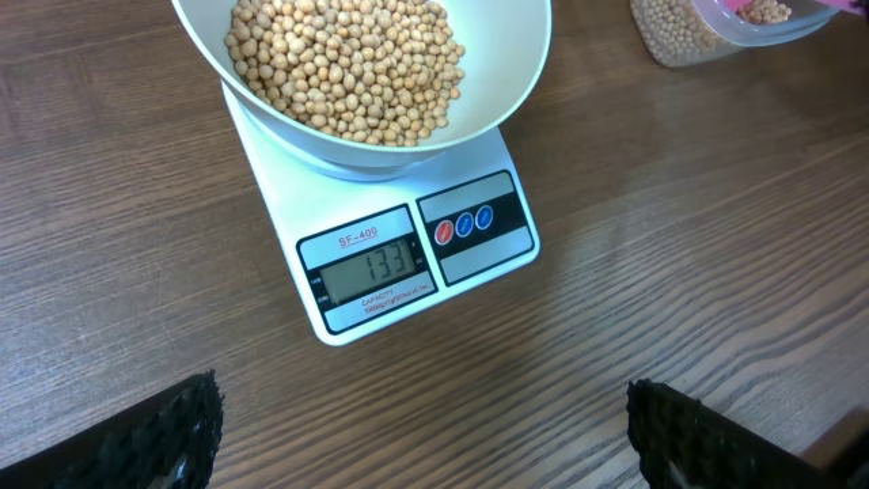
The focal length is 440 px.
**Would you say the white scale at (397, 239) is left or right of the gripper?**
left

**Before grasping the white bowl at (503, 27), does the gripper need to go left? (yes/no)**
no

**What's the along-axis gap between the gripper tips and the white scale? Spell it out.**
one hundred sixty-one millimetres

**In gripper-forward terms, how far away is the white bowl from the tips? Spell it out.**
one hundred ninety-six millimetres

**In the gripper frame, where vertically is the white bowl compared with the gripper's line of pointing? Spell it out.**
up: seventy-four millimetres

